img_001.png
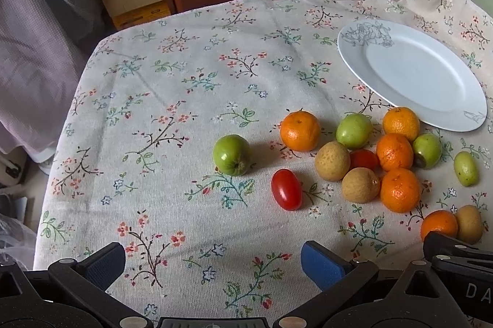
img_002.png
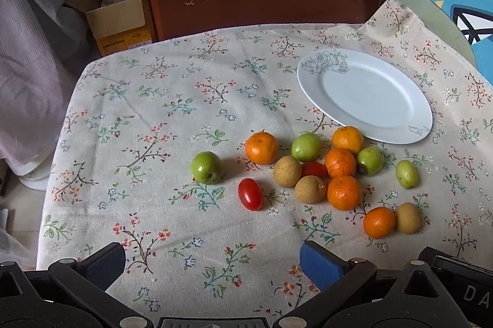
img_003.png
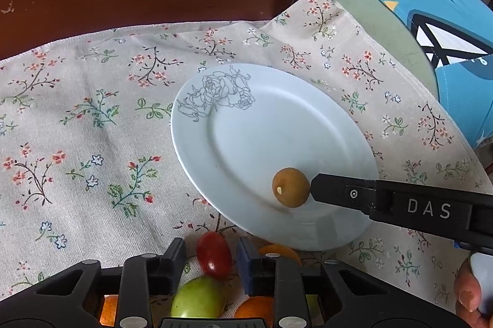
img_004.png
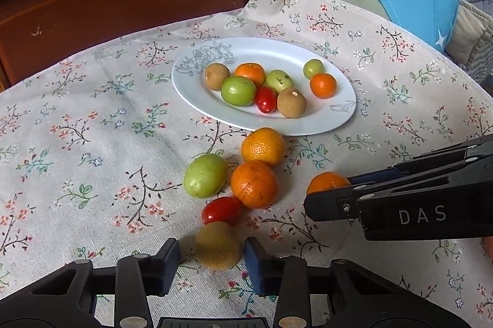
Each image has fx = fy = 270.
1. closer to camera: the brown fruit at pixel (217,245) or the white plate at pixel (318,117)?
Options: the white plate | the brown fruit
the brown fruit
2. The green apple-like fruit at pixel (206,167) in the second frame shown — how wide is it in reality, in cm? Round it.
3 cm
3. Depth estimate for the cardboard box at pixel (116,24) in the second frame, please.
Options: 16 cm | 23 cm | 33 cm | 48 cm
48 cm
